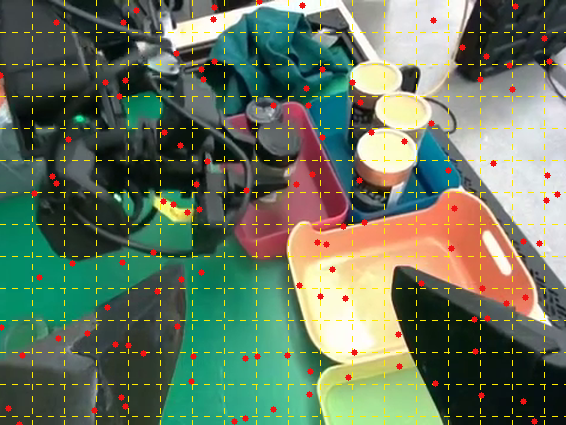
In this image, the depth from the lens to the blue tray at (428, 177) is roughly 0.483 meters.
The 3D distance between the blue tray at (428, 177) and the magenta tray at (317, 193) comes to 0.137 meters.
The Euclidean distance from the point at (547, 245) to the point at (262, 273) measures 1.344 meters.
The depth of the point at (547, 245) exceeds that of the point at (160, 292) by 1.323 meters.
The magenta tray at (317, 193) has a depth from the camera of 0.508 meters.
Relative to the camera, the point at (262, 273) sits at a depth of 0.454 meters.
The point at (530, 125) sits 1.720 meters from the camera.
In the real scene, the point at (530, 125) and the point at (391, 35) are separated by 0.858 meters, point to point.
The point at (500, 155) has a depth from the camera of 1.638 meters.
